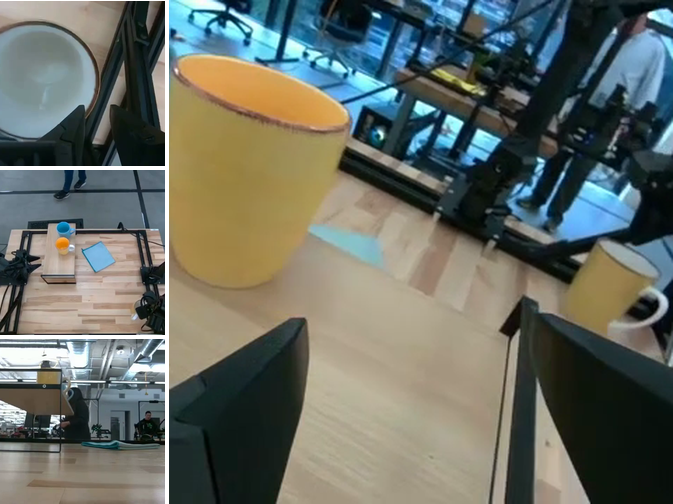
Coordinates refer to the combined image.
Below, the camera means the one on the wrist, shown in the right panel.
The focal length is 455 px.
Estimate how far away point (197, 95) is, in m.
0.185
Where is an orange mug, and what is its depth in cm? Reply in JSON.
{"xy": [246, 167], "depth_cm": 19.8}
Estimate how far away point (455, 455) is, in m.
0.217
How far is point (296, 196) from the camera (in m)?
0.219
